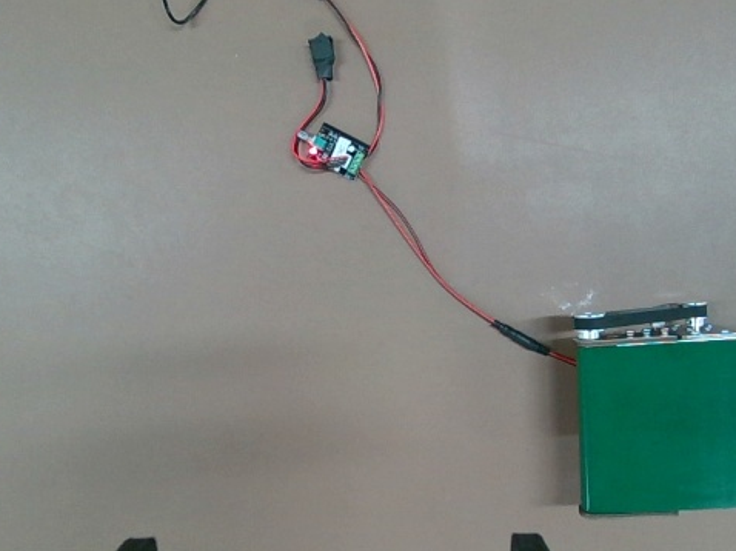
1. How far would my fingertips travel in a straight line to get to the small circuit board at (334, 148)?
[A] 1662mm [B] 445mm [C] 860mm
B
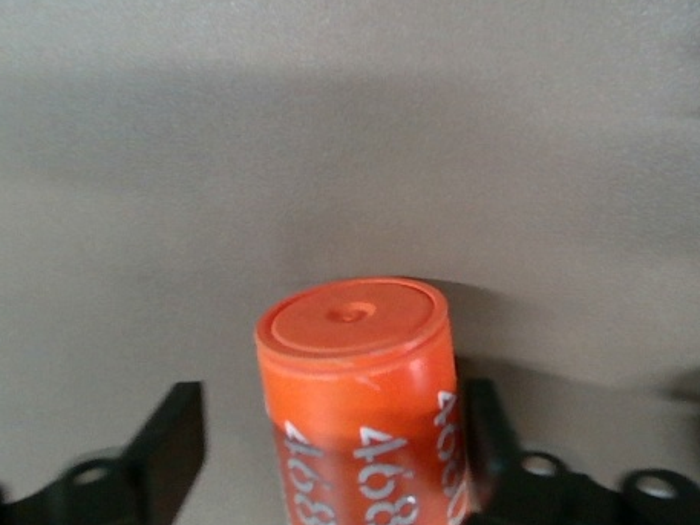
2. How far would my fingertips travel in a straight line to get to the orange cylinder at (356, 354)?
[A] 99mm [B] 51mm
B
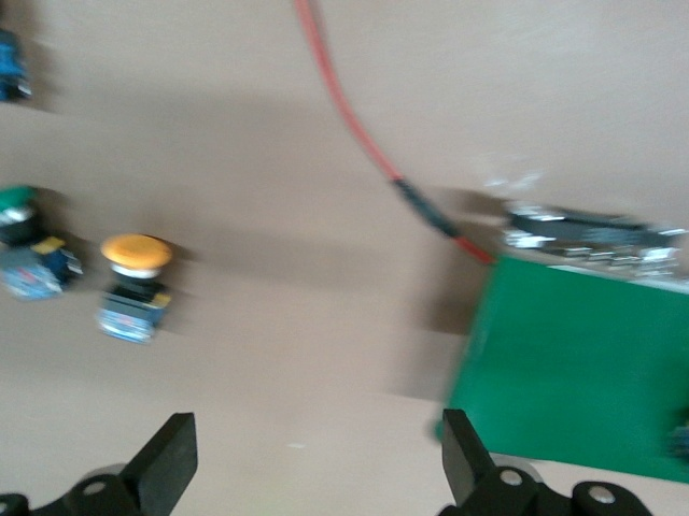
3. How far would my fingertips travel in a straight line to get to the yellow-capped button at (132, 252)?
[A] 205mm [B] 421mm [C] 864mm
A
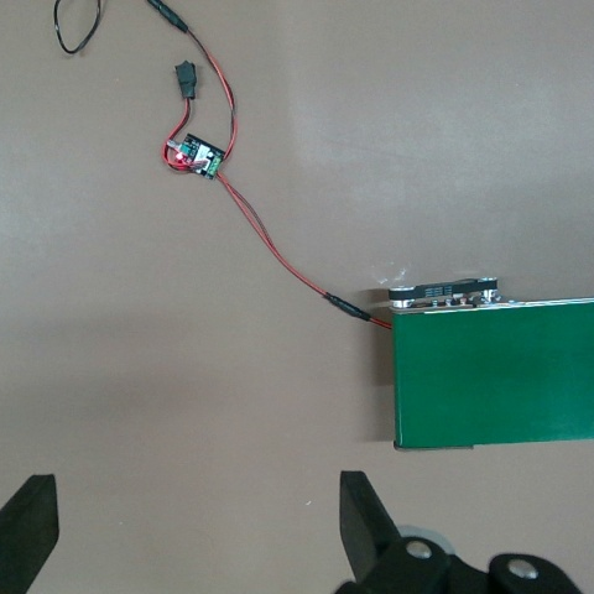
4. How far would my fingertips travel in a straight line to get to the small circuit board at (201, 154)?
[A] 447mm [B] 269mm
A
